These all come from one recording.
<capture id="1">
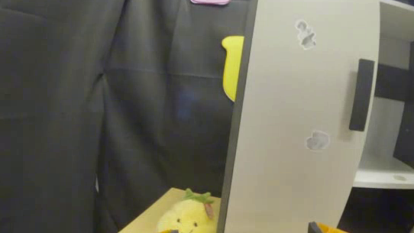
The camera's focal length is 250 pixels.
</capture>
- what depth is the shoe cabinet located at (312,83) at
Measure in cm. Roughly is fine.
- about 46 cm
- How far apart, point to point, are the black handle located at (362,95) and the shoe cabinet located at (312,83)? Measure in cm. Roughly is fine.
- about 11 cm
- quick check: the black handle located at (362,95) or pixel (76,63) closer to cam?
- the black handle located at (362,95)
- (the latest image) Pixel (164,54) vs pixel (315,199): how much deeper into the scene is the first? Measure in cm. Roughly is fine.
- about 67 cm
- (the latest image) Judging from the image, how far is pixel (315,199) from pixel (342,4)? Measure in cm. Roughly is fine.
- about 50 cm
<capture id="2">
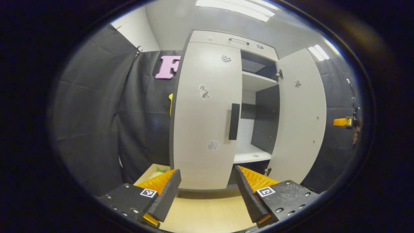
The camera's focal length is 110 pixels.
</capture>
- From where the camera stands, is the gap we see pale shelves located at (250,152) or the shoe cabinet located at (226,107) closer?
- the shoe cabinet
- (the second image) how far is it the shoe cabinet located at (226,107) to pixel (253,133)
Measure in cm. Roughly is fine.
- about 49 cm
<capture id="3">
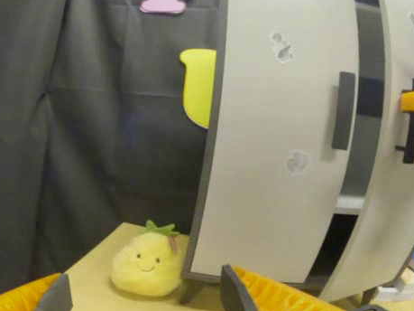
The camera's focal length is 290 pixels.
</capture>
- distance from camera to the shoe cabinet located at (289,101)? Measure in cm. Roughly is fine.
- about 54 cm
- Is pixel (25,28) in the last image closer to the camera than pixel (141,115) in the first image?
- yes
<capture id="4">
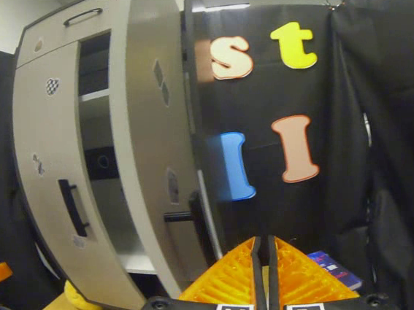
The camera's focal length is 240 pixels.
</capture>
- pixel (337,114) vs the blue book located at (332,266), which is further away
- pixel (337,114)
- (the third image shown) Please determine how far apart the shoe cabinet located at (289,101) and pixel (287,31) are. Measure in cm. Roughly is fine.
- about 15 cm
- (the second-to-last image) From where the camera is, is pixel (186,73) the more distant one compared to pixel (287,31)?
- yes
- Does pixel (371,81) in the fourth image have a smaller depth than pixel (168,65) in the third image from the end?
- yes
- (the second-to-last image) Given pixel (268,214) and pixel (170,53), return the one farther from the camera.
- pixel (170,53)
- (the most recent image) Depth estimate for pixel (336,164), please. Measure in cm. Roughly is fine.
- about 93 cm
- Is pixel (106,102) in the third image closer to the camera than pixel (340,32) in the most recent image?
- no
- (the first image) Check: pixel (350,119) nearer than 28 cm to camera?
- no
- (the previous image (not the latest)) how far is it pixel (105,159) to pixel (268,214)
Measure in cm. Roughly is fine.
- about 86 cm
